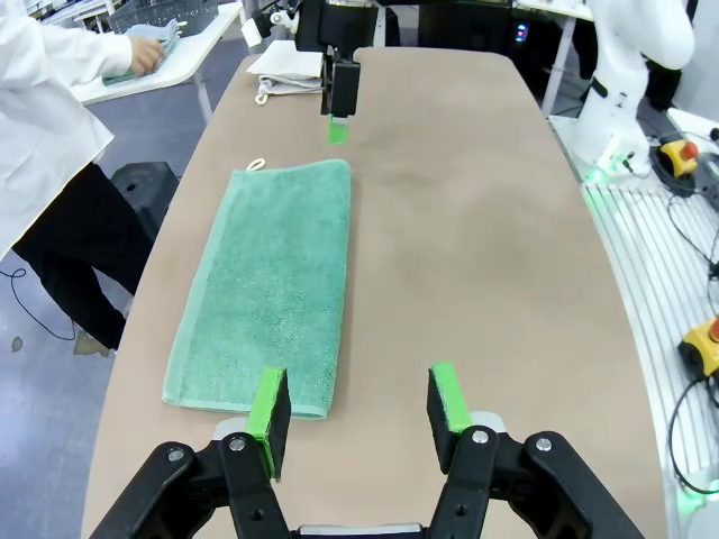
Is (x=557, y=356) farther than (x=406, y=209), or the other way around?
(x=406, y=209)

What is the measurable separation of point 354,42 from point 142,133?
7.699ft

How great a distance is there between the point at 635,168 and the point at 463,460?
889 mm

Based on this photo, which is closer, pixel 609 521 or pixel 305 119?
pixel 609 521

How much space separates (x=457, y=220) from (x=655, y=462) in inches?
14.82

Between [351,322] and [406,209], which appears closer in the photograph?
[351,322]

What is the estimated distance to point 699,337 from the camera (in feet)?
1.583

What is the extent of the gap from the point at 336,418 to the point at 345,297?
0.135m

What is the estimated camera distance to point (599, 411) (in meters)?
0.355

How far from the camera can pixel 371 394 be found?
380 mm

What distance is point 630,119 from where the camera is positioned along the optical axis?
0.665 metres

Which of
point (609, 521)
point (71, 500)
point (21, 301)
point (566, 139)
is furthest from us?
point (21, 301)

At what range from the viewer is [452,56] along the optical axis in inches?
30.59

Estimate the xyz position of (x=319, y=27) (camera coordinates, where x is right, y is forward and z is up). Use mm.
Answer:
(-43, 384, 271)

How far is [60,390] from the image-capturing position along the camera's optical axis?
4.153ft

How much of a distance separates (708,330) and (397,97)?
0.672m

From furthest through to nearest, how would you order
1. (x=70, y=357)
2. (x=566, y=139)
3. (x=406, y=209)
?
(x=70, y=357), (x=566, y=139), (x=406, y=209)

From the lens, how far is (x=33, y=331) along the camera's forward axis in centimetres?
141.0

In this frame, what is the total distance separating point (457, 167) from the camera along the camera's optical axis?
563mm

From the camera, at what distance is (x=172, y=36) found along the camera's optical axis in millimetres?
869

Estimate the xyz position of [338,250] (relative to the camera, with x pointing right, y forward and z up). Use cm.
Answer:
(-2.3, 46.3, 2.9)

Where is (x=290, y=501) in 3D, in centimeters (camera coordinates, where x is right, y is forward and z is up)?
(-6.1, 32.2, -20.0)

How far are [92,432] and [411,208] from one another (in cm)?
139.1
